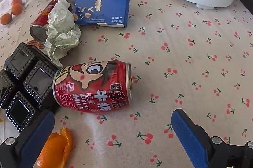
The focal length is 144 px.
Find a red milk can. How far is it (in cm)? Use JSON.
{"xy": [94, 87], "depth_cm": 13.9}
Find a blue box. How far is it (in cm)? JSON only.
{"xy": [102, 9], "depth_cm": 21.2}
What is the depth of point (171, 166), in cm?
12.2
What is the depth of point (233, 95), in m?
0.14
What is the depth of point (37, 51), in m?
0.19
